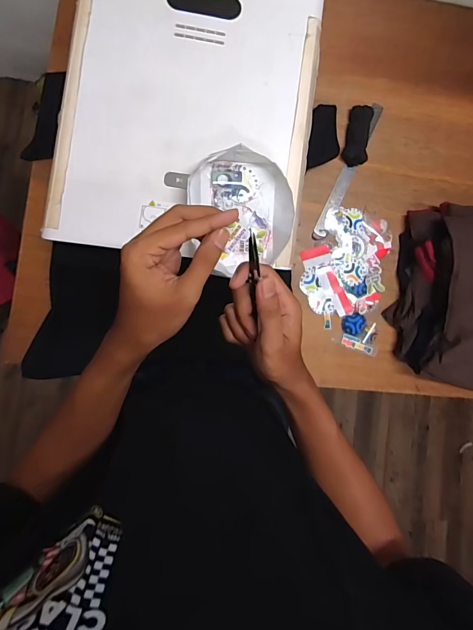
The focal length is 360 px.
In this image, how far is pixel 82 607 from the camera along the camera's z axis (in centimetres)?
24.5

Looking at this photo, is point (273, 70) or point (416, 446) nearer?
point (273, 70)

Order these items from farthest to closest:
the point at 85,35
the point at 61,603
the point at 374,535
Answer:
the point at 85,35
the point at 374,535
the point at 61,603

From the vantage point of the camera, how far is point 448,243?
67.6 cm

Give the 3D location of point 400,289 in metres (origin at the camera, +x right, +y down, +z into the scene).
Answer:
(0.350, -0.066, 0.776)

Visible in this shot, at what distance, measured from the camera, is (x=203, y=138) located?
546 millimetres

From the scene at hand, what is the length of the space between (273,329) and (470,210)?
2.046 ft

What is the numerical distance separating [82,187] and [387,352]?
0.680m

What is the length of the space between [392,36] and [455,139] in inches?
11.14

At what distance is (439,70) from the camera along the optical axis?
2.506ft

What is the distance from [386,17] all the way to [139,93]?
635 mm

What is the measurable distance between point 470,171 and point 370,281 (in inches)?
13.70

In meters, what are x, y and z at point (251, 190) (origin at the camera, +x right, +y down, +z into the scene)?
(0.023, -0.207, 0.557)

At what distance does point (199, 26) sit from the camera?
0.521 m

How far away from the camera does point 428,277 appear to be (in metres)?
0.728

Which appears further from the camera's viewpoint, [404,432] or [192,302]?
[404,432]

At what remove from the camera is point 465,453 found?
1748 millimetres

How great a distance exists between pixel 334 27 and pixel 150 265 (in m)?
0.767

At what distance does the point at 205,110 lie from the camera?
54.1 cm

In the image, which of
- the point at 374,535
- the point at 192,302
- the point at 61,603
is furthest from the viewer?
the point at 374,535

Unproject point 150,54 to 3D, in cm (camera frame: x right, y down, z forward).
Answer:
(-14.2, -42.8, 51.9)

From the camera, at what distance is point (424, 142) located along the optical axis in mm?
739

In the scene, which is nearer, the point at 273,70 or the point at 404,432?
the point at 273,70
